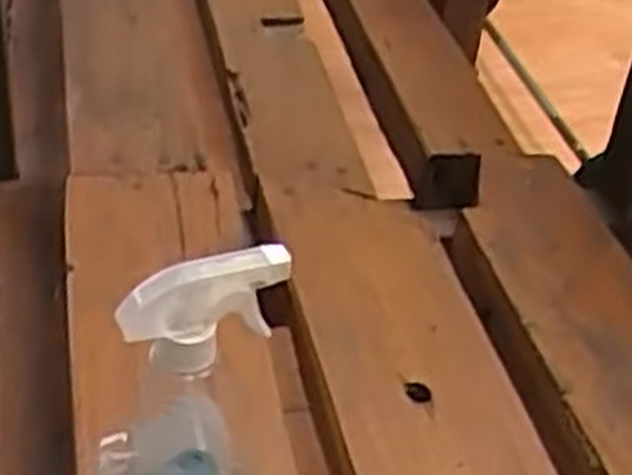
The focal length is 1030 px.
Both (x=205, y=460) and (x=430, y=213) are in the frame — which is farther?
(x=430, y=213)

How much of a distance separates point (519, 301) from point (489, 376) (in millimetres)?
84

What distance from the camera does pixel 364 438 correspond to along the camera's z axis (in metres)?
0.708

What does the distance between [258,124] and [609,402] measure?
1.488 feet

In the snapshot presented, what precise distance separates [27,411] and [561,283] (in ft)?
1.878

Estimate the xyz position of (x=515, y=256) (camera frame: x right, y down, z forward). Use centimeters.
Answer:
(17.3, 1.7, 88.5)

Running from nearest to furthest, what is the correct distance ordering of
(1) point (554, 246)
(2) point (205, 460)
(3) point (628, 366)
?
(2) point (205, 460) < (3) point (628, 366) < (1) point (554, 246)

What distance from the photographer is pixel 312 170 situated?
99.4cm

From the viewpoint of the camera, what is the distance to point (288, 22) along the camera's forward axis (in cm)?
118.7

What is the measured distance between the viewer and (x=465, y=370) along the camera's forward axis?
2.573 ft

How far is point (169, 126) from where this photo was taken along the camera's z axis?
968 mm

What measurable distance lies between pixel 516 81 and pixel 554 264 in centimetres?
182.5

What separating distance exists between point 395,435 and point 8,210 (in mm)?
805

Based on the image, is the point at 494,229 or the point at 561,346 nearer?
the point at 561,346

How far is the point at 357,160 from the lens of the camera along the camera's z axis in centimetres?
98.2

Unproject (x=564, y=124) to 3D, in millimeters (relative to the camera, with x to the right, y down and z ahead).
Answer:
(635, -289, 2598)

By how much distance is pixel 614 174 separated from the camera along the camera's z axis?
45.33 inches

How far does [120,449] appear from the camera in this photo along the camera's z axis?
0.599 meters

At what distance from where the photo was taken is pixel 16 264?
1336 mm

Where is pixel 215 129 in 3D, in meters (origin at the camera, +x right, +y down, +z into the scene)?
(-0.093, -0.100, 0.955)

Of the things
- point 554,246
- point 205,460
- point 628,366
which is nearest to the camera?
point 205,460

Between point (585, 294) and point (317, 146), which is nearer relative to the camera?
point (585, 294)

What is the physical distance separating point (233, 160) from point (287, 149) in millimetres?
73
